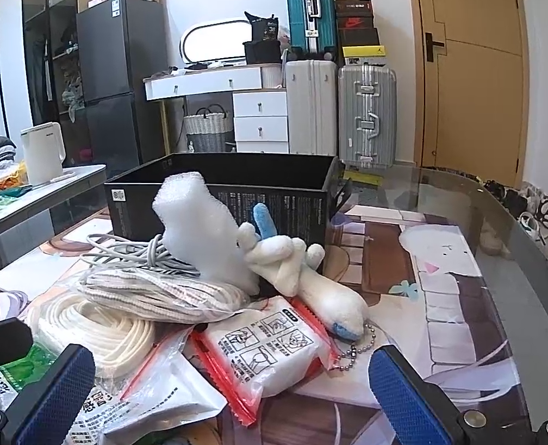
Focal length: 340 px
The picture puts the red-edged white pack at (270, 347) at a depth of 5.7 in.
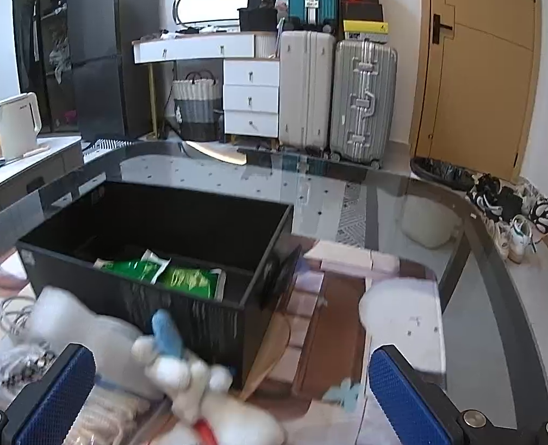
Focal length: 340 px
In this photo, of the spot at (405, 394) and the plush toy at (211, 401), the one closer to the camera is the spot at (405, 394).
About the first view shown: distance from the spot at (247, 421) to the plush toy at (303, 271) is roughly 3.6 in
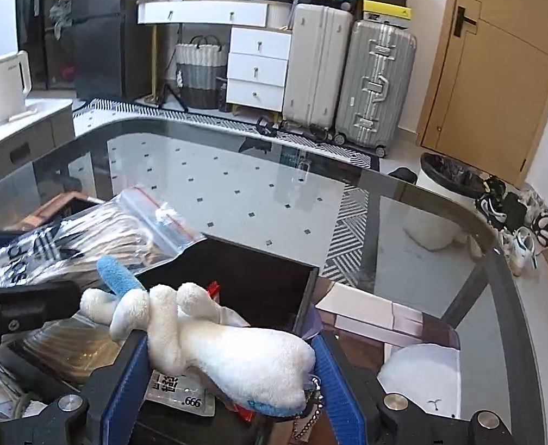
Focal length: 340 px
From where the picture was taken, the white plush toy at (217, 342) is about 4.2 in away.
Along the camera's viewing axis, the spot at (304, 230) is 14.2 in out.
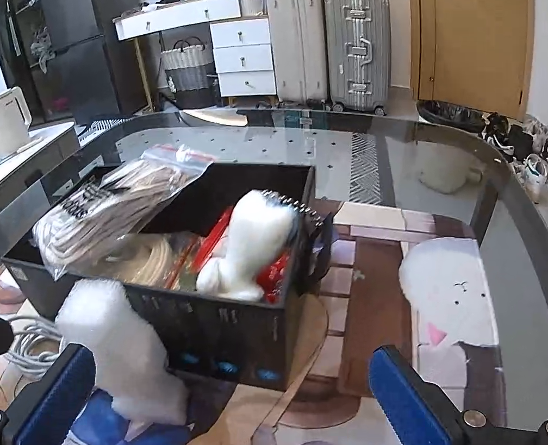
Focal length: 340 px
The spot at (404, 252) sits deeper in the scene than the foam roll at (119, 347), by 5.6 in.
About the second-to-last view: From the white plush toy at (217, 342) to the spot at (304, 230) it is 10.3 in.
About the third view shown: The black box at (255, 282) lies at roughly 7.5 in from the camera.
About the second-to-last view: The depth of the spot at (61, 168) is 15.8 in.
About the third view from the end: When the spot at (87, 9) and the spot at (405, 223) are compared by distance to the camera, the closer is the spot at (405, 223).
